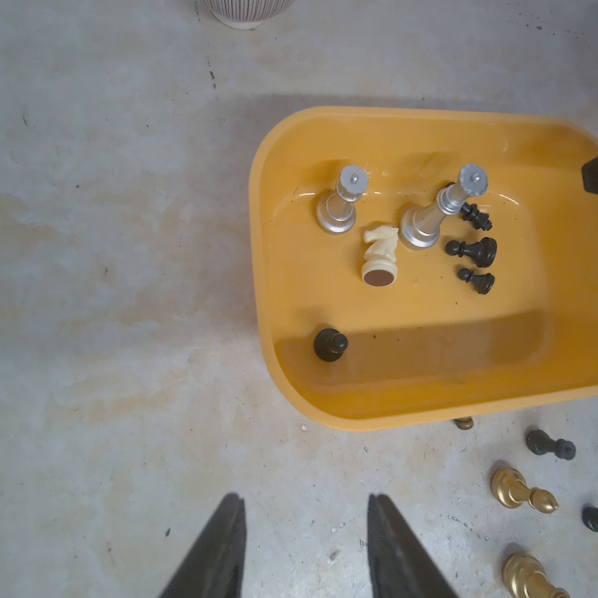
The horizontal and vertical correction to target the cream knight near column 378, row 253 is 2.3 inches right and 0.7 inches up.
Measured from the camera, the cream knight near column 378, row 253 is 9.1 inches away.
